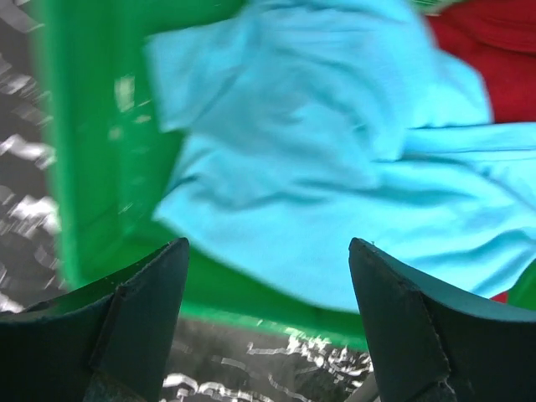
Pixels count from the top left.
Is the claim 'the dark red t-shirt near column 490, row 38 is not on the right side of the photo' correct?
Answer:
no
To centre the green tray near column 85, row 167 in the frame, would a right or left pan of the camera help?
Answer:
left
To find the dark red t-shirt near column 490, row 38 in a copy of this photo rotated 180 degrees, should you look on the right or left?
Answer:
left
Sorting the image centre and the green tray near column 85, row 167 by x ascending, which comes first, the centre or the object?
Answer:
the object
